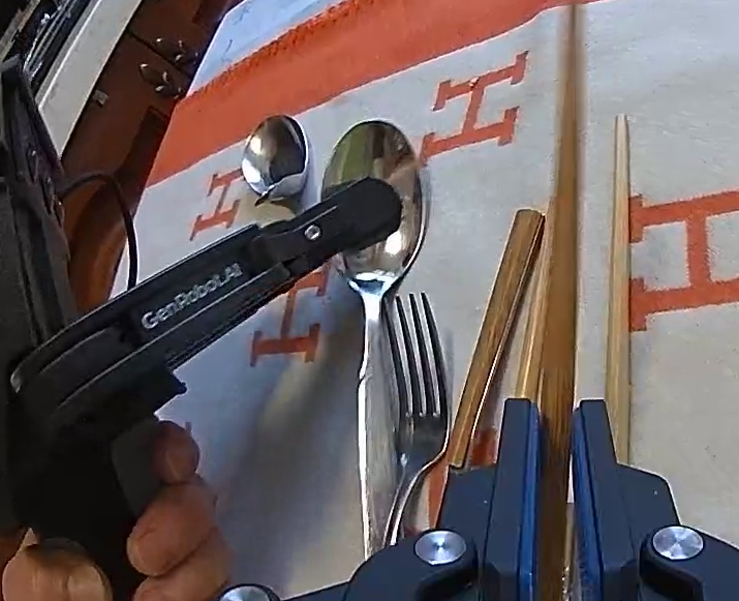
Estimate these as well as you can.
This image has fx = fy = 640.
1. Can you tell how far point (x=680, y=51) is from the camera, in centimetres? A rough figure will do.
It's 19 centimetres away.
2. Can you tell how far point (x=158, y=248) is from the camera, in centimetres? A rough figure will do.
It's 40 centimetres away.
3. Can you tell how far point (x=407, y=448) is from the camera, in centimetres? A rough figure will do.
It's 19 centimetres away.
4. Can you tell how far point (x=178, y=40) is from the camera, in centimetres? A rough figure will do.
It's 60 centimetres away.
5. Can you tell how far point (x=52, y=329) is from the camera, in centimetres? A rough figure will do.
It's 17 centimetres away.
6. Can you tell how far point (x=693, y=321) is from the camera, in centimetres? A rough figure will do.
It's 16 centimetres away.
